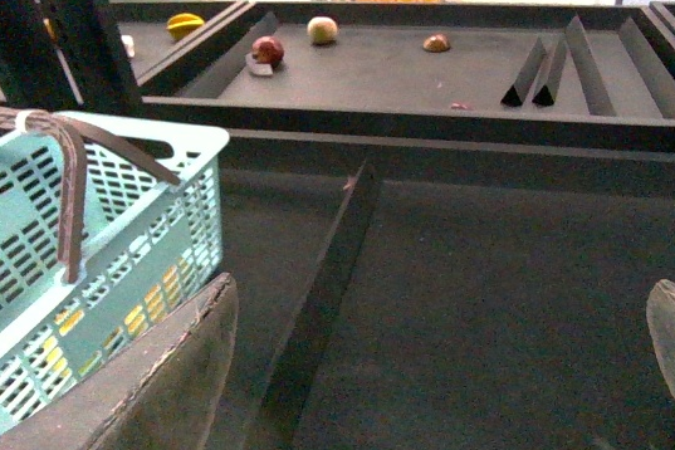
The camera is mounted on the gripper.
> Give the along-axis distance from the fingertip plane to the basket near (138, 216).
0.289 metres
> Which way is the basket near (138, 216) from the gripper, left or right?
left
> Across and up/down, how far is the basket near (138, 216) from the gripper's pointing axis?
0.241 metres to the left, 0.176 metres down
